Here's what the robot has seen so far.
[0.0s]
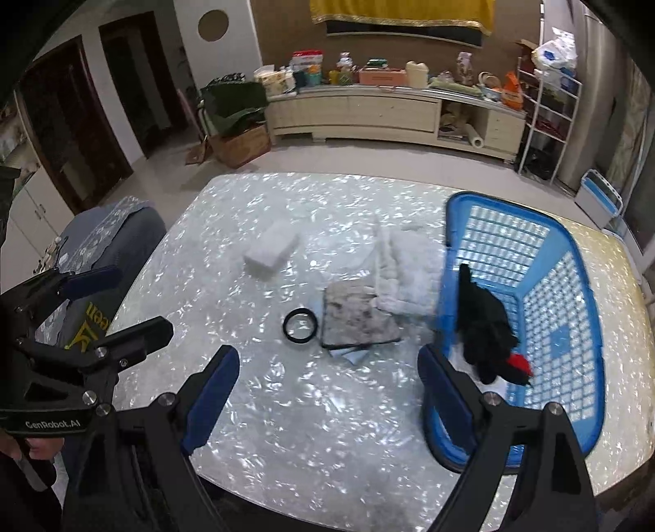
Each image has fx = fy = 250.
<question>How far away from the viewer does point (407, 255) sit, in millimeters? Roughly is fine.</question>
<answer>338</answer>
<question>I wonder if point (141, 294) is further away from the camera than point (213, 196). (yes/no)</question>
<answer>No</answer>
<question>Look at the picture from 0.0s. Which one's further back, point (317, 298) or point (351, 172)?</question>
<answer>point (351, 172)</answer>
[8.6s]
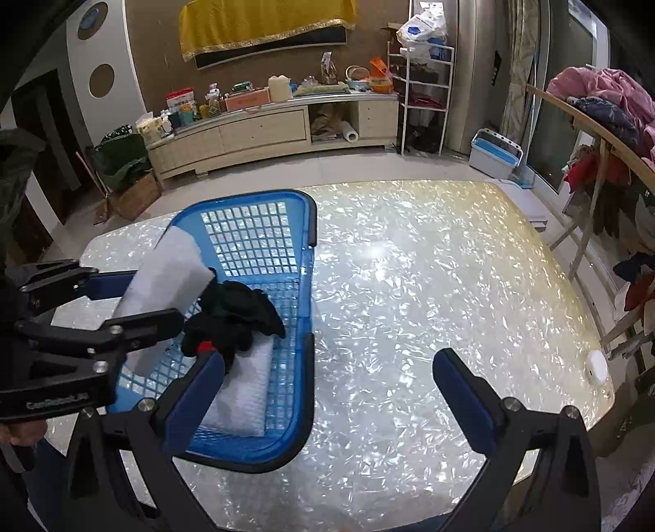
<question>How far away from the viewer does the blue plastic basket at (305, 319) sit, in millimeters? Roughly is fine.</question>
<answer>173</answer>
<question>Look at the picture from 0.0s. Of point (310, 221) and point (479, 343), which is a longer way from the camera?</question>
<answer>point (310, 221)</answer>
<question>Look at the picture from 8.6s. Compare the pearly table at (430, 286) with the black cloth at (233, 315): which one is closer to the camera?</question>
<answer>black cloth</answer>
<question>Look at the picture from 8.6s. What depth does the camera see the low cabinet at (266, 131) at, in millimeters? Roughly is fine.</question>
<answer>1374</answer>
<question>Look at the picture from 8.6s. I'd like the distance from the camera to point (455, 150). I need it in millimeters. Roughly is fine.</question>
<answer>1528</answer>
